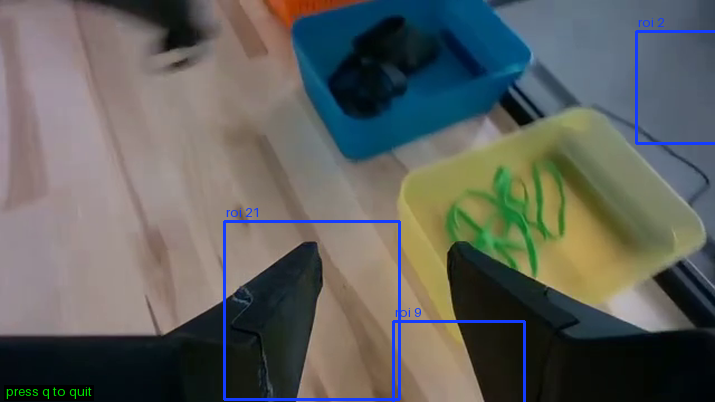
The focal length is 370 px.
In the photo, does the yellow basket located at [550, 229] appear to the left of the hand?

no

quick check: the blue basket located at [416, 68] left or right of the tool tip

right

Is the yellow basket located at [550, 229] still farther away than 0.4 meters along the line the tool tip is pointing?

no

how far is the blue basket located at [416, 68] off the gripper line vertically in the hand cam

up by 0.049 meters

